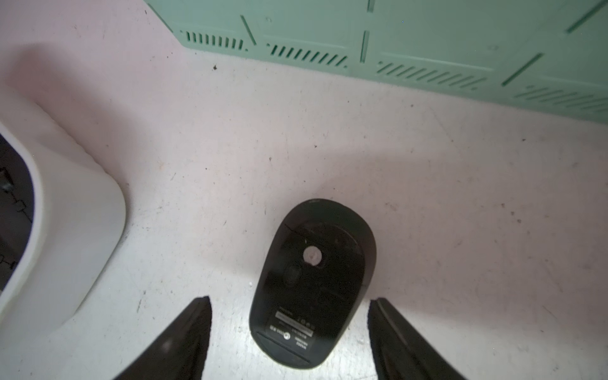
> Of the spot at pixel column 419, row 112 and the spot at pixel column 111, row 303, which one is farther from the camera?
The spot at pixel column 111, row 303.
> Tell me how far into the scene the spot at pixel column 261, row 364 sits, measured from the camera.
5.9 inches.
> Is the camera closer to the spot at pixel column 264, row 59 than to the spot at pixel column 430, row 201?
Nope.
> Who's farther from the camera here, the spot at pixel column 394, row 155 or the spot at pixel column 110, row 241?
The spot at pixel column 110, row 241.
